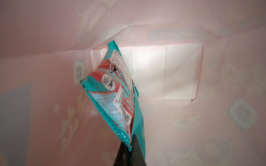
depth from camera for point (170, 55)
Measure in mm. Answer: 210
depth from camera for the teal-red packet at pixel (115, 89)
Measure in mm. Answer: 78
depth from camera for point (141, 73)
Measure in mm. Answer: 230
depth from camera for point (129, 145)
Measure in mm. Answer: 73
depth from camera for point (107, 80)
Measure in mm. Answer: 76
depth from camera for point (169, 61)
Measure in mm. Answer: 215
